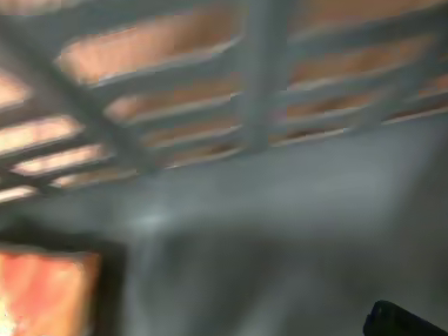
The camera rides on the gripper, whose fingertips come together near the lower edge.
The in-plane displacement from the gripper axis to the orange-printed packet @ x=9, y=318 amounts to 5 centimetres to the left and 2 centimetres down.
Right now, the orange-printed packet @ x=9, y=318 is 6 centimetres from the gripper tips.
